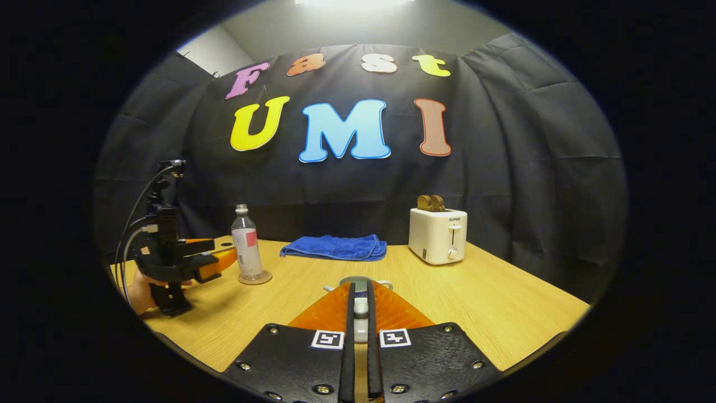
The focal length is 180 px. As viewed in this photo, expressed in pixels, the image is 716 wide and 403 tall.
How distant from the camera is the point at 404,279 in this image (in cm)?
38.4

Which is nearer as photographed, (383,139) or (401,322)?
(401,322)

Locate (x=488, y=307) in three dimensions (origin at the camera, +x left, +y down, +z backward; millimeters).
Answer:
(-238, 211, -207)

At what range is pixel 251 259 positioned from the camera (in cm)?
33.3

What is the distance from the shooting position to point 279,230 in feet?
2.312

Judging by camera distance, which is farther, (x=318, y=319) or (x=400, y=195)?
(x=400, y=195)

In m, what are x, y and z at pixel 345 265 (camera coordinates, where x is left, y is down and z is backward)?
(0.038, 0.194, -0.487)

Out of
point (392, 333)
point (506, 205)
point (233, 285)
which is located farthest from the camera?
point (506, 205)

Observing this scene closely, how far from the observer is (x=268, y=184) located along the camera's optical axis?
0.669 metres

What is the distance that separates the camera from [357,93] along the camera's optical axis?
636 millimetres

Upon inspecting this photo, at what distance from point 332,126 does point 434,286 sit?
2.301ft

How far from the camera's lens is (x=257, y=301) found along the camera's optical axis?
0.260 m

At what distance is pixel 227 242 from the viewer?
617 millimetres

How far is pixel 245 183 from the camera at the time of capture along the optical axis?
669 mm

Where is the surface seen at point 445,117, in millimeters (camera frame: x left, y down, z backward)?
(-390, -449, -638)

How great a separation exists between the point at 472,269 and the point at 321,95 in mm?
929

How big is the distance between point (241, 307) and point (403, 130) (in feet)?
2.641

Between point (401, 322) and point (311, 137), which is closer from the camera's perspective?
point (401, 322)

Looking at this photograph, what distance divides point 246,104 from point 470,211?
1.219 metres

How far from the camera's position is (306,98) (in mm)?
639

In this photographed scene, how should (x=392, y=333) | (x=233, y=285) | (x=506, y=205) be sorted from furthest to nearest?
(x=506, y=205) → (x=233, y=285) → (x=392, y=333)

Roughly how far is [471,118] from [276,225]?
105.1 cm

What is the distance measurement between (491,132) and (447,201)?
0.430m
